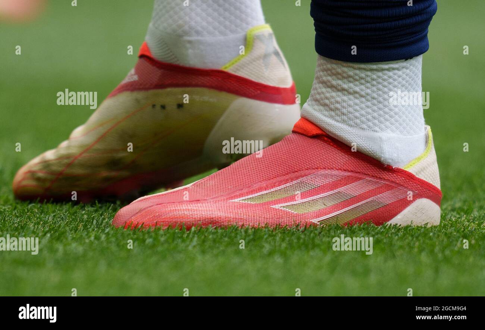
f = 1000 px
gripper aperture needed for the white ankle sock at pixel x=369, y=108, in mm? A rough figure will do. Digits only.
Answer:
102
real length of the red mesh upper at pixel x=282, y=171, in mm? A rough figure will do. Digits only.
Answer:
274
